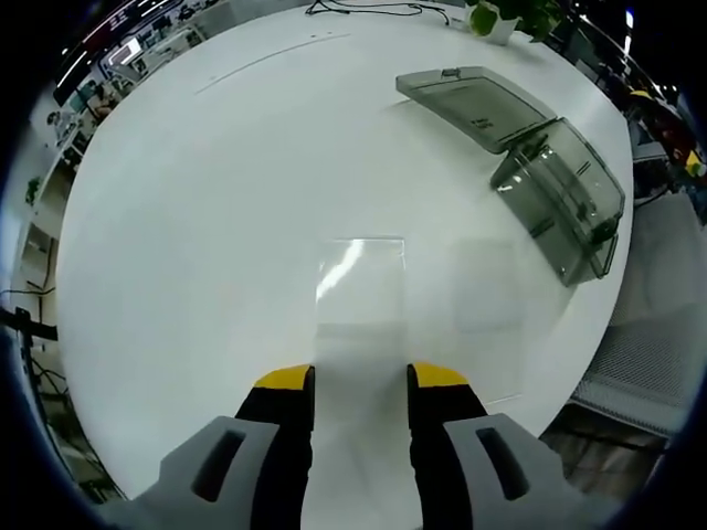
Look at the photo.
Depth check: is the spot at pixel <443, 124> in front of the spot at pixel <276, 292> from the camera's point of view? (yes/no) no
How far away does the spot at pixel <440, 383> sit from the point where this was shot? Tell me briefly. It's 8.4 cm away.
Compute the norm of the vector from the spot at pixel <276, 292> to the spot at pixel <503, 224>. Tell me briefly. roughly 16.6 cm
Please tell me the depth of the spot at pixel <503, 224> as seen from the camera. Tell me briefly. Estimated at 14.9 cm.
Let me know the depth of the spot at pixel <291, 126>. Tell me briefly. Maybe 17.8 cm.
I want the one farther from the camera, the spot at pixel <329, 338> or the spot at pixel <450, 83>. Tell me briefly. The spot at pixel <450, 83> is further away.
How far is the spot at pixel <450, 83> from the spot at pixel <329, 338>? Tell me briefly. 25.8 cm
